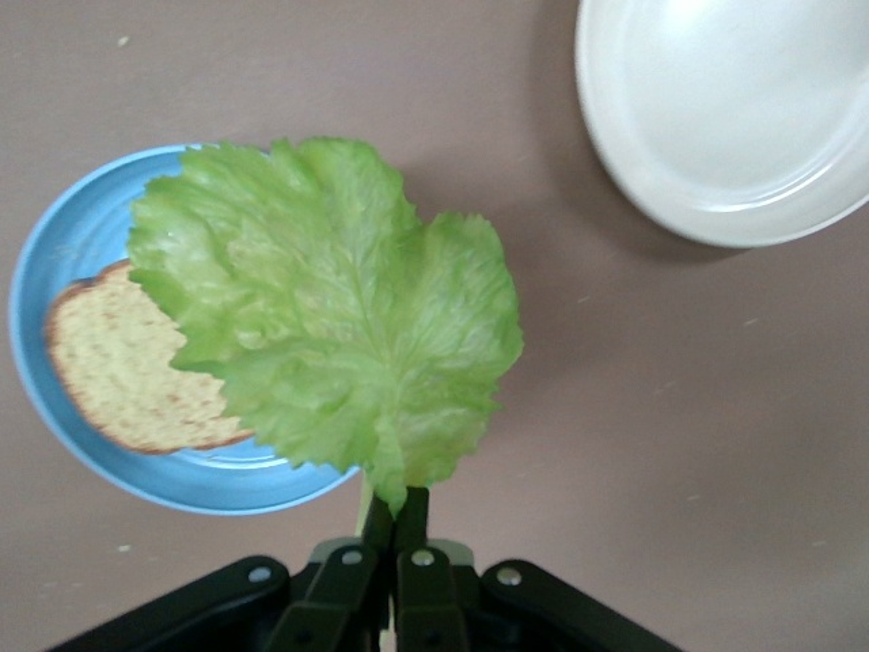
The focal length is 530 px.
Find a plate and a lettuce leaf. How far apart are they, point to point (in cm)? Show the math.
Plate: at (79, 237), depth: about 25.4 cm
Lettuce leaf: at (355, 325), depth: about 13.3 cm
Gap in the image plane: about 16.0 cm
Depth gap = 25.4 - 13.3 = 12.1 cm
Straight-line distance = sqrt(gap in the image plane^2 + depth gap^2) = sqrt(16.0^2 + 12.1^2) = 20.1 cm
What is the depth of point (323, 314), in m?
0.13
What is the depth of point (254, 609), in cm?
10.3
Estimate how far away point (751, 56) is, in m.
0.27
